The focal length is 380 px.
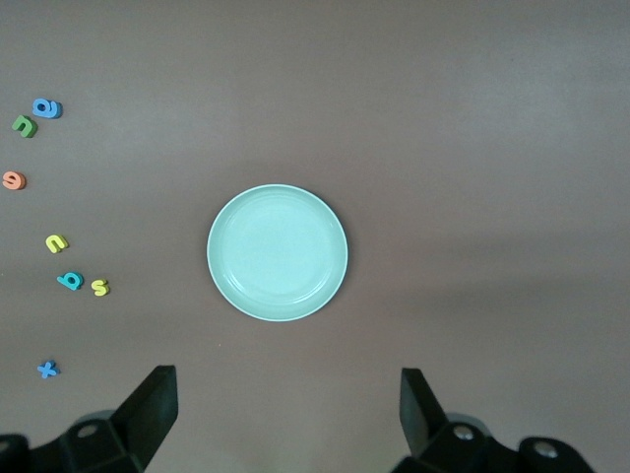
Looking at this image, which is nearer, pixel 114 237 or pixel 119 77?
pixel 119 77

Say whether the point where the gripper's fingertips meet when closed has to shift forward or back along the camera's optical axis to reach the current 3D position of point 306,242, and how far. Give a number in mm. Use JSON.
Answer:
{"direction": "forward", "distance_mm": 389}

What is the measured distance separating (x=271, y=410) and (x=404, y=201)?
15.37 inches

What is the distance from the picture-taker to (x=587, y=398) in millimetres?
596

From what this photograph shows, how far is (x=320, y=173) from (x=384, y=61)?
0.567 feet

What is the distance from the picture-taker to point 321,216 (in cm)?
53.8

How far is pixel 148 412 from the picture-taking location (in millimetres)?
123

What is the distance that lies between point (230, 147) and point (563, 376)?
2.019ft

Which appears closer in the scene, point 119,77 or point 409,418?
point 409,418

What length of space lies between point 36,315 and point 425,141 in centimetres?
64.4

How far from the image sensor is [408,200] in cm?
54.5

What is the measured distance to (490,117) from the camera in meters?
0.52

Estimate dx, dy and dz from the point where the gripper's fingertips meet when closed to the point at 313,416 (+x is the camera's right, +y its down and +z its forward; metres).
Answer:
(0.004, 0.227, 0.448)

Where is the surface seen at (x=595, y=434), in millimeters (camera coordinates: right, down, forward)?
(446, 315, 607)

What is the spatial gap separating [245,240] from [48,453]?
455 millimetres

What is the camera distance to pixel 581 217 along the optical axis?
1.787 ft

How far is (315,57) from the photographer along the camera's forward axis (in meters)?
0.51

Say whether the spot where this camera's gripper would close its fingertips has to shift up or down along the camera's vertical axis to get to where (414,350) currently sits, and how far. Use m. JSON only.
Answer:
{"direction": "down", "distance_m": 0.113}

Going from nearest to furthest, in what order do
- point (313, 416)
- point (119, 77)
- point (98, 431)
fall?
point (98, 431) → point (119, 77) → point (313, 416)

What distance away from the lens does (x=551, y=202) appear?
0.54 m

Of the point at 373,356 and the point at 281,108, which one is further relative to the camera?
the point at 373,356

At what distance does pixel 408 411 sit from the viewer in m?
0.14

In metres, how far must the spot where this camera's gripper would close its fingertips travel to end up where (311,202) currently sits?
0.39

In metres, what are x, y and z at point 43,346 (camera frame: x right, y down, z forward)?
(-0.434, 0.172, 0.598)

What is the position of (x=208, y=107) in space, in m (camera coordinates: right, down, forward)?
(-0.151, -0.180, 0.526)

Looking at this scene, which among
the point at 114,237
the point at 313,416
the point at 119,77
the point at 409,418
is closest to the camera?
the point at 409,418

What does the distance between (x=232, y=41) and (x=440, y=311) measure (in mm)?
485
